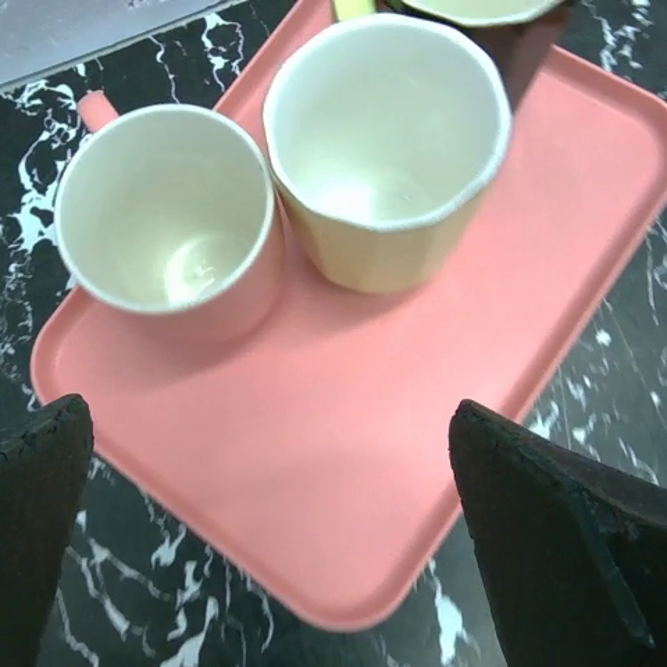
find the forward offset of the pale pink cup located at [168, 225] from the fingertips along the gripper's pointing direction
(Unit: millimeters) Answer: I'd say 143 mm.
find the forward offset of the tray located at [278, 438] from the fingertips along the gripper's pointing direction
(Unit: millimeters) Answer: I'd say 70 mm.
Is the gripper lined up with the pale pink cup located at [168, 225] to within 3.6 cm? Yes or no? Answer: no
